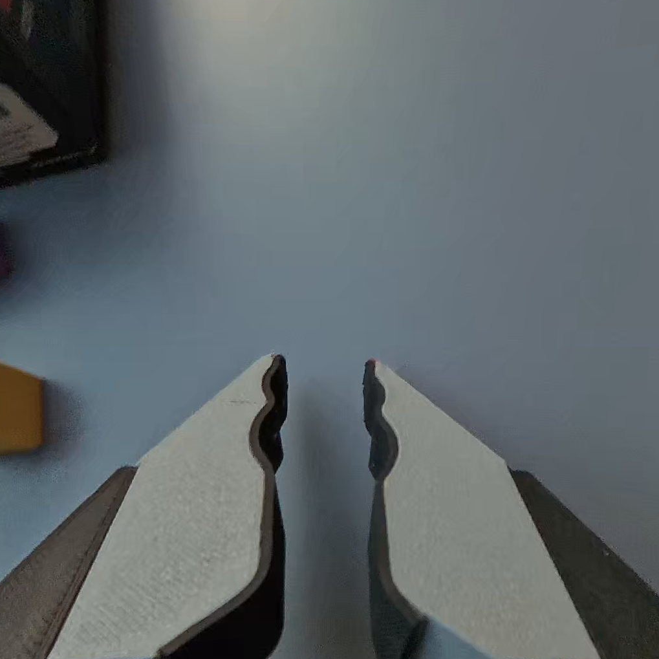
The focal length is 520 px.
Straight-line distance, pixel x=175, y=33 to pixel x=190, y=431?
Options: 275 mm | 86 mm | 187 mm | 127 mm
187 mm
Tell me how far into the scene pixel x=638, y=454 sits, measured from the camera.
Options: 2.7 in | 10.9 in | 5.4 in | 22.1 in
5.4 in
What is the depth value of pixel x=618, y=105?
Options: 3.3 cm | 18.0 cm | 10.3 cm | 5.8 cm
18.0 cm
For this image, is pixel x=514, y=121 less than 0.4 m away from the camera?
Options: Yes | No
Yes
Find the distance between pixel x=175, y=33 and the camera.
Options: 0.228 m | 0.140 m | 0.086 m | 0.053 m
0.228 m
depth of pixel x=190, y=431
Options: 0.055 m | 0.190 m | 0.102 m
0.102 m
